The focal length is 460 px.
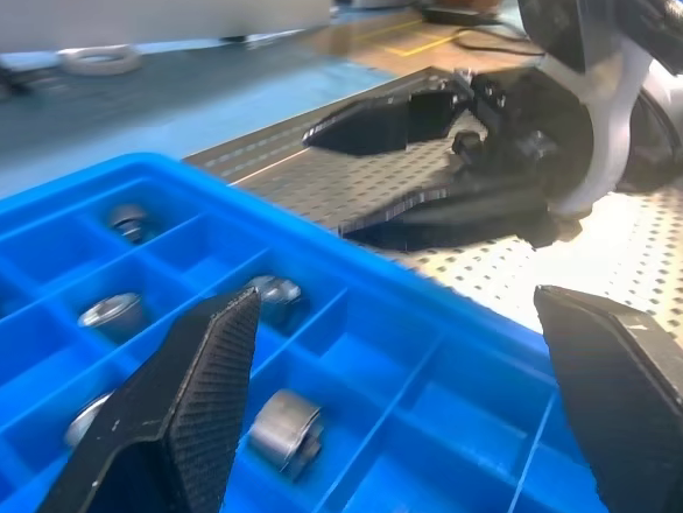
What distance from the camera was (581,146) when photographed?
7.21 inches

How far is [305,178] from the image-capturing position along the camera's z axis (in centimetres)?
42.6

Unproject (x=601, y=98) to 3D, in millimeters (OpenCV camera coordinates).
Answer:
(99, -60, 172)

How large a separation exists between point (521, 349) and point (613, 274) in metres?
0.189

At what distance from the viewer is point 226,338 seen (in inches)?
3.36

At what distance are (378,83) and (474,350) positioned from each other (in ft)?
1.770

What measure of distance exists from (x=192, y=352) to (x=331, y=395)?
0.153m

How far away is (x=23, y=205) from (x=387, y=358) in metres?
0.216

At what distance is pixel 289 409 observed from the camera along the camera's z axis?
0.205m

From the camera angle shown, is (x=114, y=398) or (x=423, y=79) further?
(x=423, y=79)

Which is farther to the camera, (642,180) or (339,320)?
(339,320)

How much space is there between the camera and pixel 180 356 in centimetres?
7.3

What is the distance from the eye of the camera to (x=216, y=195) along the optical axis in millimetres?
291

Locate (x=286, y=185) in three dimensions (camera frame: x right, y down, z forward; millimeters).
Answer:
(-50, -63, 413)

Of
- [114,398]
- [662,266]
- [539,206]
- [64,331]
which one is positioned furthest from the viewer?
[662,266]

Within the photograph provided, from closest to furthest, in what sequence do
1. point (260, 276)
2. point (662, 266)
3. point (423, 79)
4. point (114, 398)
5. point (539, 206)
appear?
1. point (114, 398)
2. point (539, 206)
3. point (260, 276)
4. point (662, 266)
5. point (423, 79)

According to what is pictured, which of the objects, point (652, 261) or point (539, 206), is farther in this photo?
point (652, 261)

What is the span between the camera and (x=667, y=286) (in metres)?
0.339

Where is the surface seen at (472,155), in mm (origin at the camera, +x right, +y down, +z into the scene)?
(64, -50, 225)

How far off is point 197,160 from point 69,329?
0.598 feet

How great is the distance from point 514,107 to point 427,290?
9.4 cm

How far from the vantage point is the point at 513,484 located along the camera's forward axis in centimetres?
17.6

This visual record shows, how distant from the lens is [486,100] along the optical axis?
0.217m
